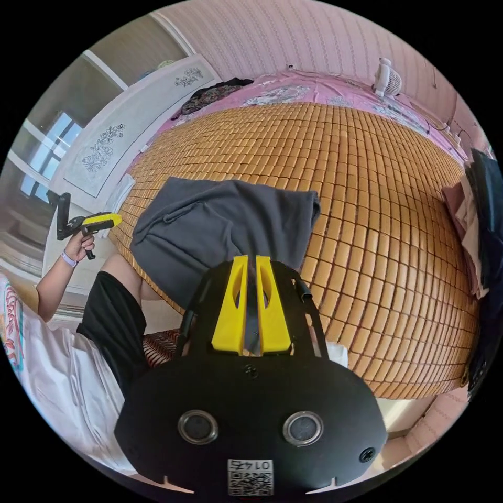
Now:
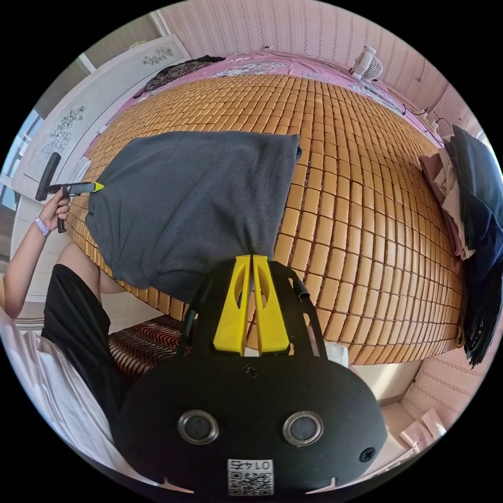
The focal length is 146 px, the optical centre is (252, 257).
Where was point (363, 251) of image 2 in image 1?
[373, 299]
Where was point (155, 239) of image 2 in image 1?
[197, 271]
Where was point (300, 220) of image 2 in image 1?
[317, 267]
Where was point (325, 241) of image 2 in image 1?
[336, 288]
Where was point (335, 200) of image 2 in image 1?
[350, 250]
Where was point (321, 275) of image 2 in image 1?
[332, 317]
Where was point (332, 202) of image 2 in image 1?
[348, 251]
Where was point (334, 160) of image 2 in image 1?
[353, 207]
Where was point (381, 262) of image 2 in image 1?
[388, 308]
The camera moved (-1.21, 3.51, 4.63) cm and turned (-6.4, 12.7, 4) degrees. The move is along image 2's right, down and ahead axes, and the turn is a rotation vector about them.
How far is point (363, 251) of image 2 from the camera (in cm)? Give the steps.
Same point in image 1: (373, 299)
Lens distortion: too large to triangulate
Depth ≈ 16.4 cm
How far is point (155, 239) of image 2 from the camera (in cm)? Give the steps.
Same point in image 1: (197, 271)
Lens distortion: too large to triangulate
Depth ≈ 19.0 cm
